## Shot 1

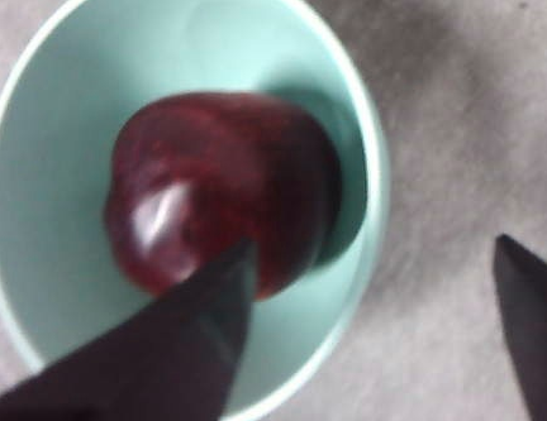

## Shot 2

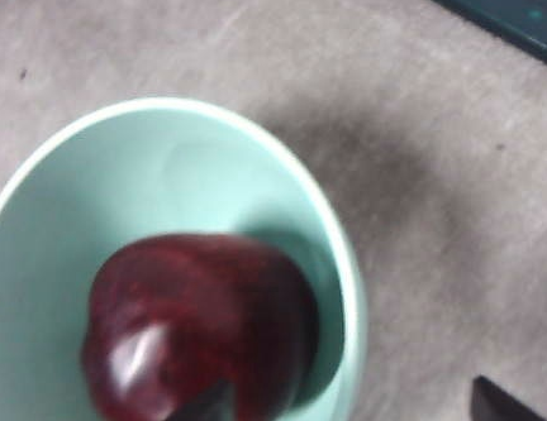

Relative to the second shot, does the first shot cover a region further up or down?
down
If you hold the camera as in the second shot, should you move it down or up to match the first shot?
down
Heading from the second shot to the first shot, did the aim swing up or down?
down
